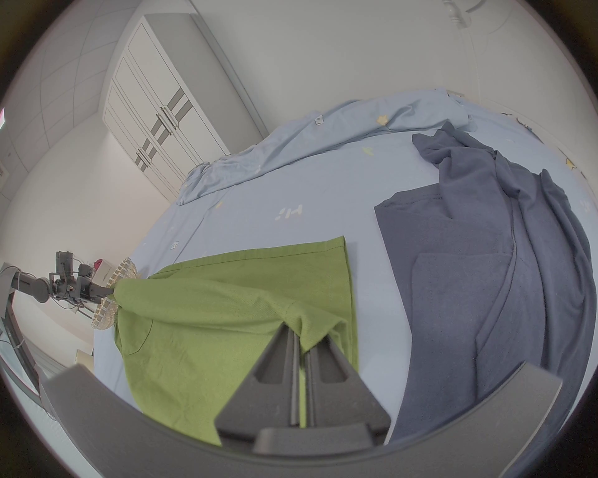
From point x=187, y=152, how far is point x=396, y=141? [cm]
159.1

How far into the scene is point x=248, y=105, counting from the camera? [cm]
117.6

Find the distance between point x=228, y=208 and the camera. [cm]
41.2

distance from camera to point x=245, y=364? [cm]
12.2

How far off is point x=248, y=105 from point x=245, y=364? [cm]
175.0

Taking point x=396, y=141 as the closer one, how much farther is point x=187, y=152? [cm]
85.0

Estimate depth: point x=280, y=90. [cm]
102.6

